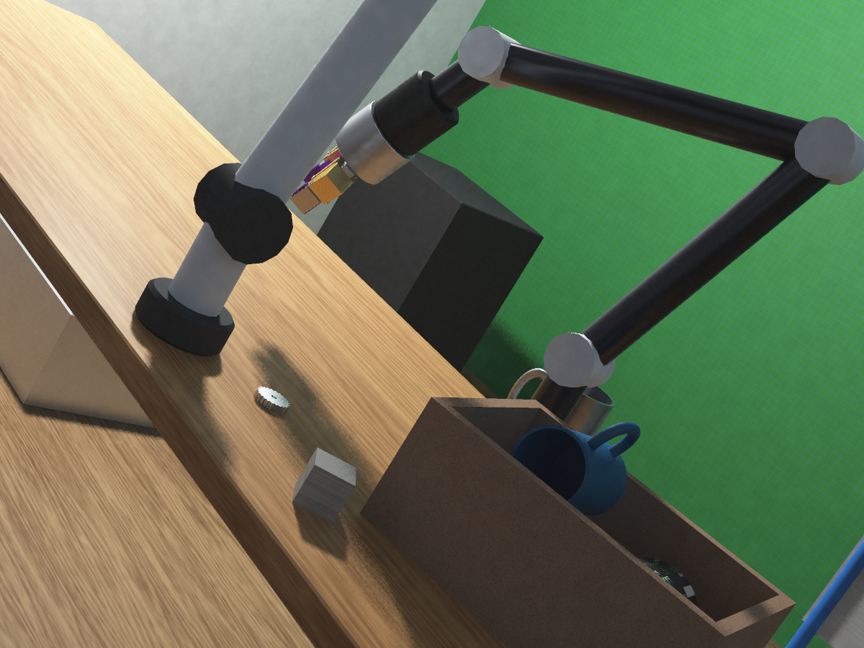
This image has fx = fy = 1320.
<question>Is the camera more than 0.5 m away from the gear near (271, 400)?</question>
<answer>yes</answer>
<question>Quick one: the point at (531, 93) or the point at (207, 194), which is farther out from the camera? Answer in a sentence.</question>
<answer>The farther one is the point at (531, 93).</answer>
<question>Along the camera's optical axis, how much farther is the point at (553, 97) than the point at (642, 549)? Give it in m. Answer in a sentence.</question>
<answer>The gap is 3.9 m.</answer>
